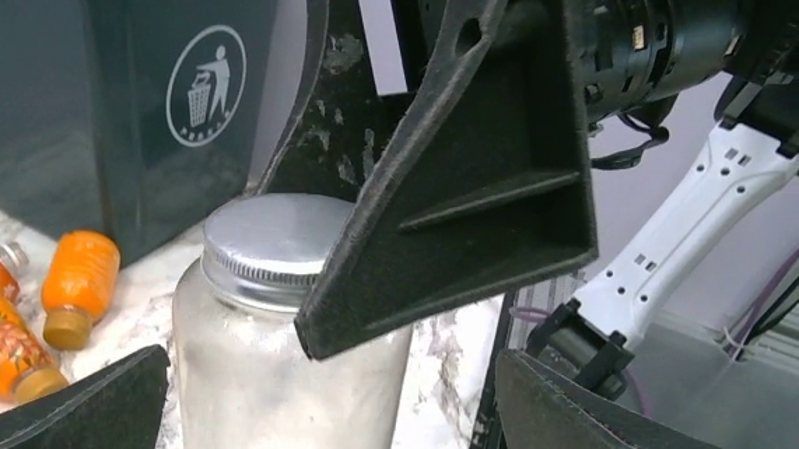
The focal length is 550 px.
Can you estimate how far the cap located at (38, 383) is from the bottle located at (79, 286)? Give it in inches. about 4.4 in
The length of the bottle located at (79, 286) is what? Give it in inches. about 4.8 in
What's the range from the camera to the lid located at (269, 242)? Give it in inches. about 5.8 in
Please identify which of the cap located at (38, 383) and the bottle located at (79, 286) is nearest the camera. the cap
